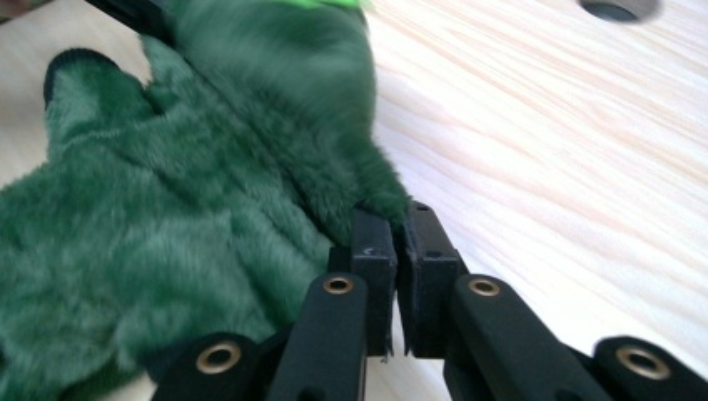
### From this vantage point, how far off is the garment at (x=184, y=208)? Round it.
Around 15 cm.

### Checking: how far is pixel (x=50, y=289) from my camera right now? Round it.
Around 14 cm.

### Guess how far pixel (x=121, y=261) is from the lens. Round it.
Around 14 cm.

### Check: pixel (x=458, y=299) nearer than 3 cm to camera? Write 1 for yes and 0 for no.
0

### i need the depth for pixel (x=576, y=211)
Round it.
Around 16 cm.

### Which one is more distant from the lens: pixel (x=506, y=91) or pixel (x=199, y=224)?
Pixel (x=506, y=91).

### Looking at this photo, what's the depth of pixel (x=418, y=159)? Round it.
Around 18 cm.

